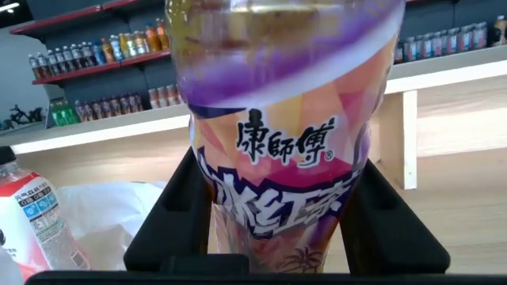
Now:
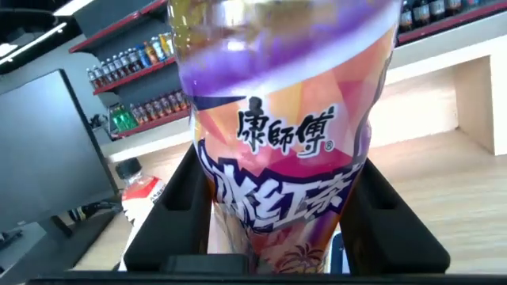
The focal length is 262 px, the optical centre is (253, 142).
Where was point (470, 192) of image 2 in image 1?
hidden
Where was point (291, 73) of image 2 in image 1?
moved
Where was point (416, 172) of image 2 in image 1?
hidden
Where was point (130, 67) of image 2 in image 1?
[81, 62]
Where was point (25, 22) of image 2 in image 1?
out of view
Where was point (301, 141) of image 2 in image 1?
moved
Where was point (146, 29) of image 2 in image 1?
[105, 26]
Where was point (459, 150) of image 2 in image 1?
hidden
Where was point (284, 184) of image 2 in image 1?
moved
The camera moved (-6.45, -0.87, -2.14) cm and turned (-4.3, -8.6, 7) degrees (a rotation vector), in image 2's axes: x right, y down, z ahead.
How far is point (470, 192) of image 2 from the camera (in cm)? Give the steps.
In image 1: hidden, so can't triangulate
Depth ≈ 36.8 cm
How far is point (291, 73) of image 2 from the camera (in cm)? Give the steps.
In image 1: it moved, so can't triangulate
Depth ≈ 5.9 cm
